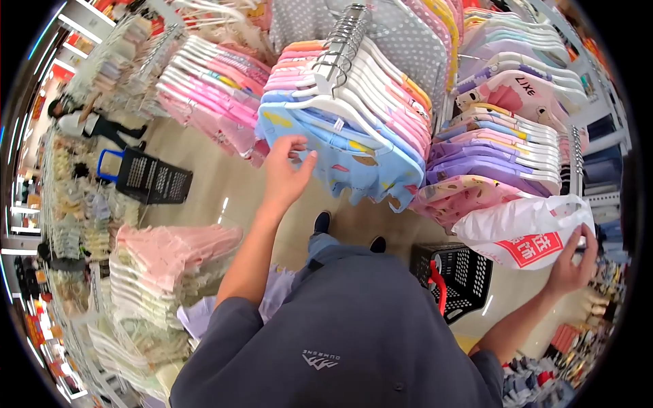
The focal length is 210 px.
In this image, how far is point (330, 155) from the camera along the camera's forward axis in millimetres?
518

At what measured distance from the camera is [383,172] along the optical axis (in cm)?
48.9

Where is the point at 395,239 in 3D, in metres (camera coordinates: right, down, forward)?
(0.539, 0.257, 1.354)

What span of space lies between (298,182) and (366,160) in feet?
0.628

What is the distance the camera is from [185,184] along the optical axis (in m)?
1.512

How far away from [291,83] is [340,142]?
174 millimetres

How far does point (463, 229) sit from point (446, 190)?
112 mm

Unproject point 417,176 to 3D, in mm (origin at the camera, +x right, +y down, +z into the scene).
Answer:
(216, -55, 414)

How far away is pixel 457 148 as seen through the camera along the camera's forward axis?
0.414 m

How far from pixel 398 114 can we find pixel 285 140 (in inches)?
9.18

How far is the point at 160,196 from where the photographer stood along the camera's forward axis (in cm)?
126.0

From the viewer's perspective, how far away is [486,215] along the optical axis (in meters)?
0.382

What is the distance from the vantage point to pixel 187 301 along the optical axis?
65.5cm

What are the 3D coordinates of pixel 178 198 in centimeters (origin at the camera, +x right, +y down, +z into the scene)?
(-116.5, -2.9, 148.5)

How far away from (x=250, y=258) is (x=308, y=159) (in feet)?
0.650

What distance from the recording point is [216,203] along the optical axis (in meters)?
1.602

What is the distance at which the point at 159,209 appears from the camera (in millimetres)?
1565
